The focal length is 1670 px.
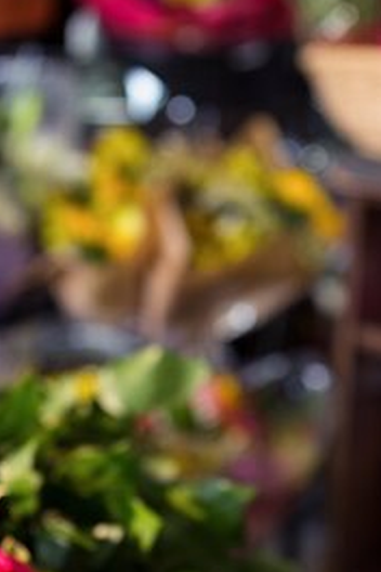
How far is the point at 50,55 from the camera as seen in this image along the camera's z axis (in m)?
3.49

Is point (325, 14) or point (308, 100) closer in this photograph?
point (325, 14)

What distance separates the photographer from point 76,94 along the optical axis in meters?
3.11

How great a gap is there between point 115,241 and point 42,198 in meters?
0.17

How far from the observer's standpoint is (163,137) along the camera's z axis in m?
3.25

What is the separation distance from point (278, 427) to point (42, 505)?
1436 mm

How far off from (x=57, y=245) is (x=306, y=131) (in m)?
0.99

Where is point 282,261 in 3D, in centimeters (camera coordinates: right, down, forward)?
(14, -4, 260)

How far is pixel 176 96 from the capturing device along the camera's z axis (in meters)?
3.39

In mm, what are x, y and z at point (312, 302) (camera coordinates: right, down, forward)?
(231, 31, 3156)

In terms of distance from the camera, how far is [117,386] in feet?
4.64

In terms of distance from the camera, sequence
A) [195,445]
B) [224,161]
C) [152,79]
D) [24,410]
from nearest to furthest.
[24,410] < [195,445] < [224,161] < [152,79]

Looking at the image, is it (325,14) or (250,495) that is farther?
(325,14)

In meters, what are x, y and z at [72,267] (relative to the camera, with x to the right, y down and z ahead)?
(-0.18, -0.03, 2.59)

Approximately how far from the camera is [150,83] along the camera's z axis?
11.1 feet

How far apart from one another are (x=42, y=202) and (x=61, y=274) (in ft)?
0.38

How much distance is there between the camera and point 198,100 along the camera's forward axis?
11.1 feet

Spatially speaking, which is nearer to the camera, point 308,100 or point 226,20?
point 226,20

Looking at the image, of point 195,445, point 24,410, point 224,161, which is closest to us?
point 24,410

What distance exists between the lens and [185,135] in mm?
3256

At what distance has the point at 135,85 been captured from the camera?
11.0 feet

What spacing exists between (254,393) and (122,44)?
0.93 m

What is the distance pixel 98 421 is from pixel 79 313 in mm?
1264
